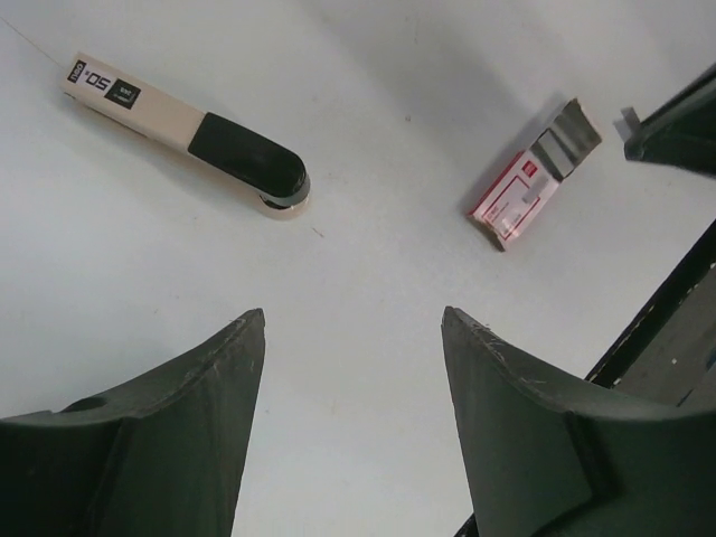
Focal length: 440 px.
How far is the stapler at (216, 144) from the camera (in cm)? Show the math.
Real size ≈ 16.3 cm
Edges: (72, 63), (308, 196)
Size in pixels = √((308 − 72)² + (196 − 63)²) = 271 px
Depth = focal length × real size ÷ size in pixels = 440 × 16.3 ÷ 271 = 26.5 cm
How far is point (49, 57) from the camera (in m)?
0.27
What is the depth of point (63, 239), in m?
0.26
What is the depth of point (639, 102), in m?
0.35
